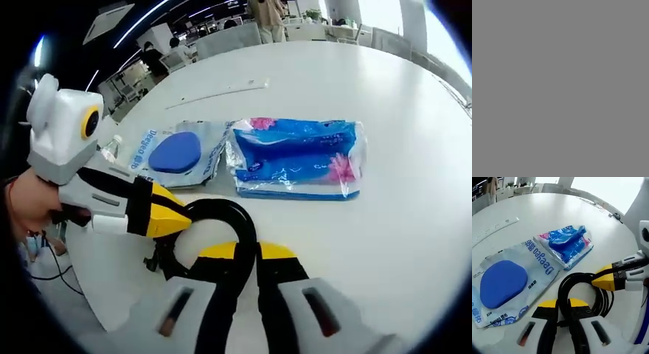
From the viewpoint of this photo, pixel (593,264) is 18.4 cm away.
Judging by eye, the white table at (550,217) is 25.5 cm from the camera.
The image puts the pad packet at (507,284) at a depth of 10.5 cm.
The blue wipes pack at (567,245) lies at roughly 16.8 cm from the camera.
